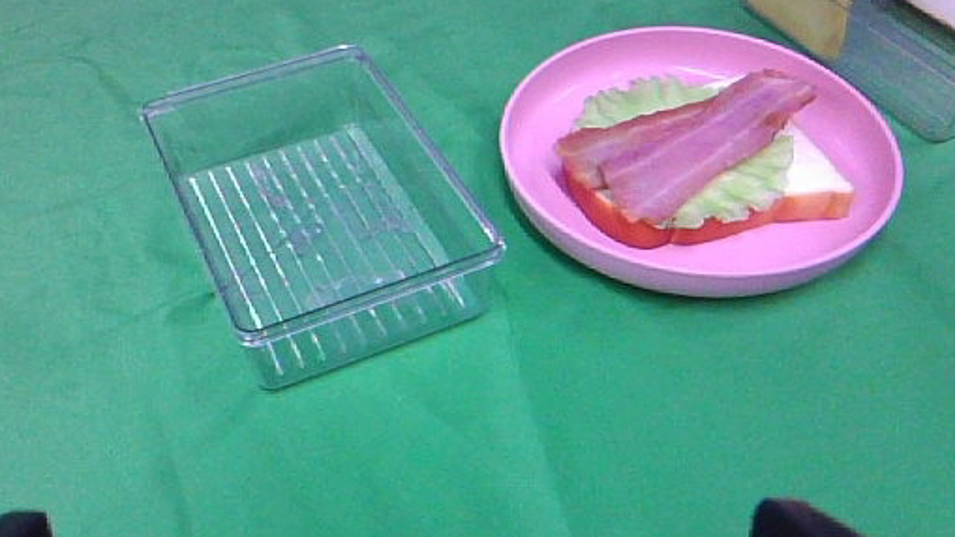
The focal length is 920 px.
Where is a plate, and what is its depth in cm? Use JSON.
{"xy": [775, 256], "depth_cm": 47.9}
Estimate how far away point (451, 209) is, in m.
0.469
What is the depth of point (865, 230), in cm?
46.4
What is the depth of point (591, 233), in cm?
49.3
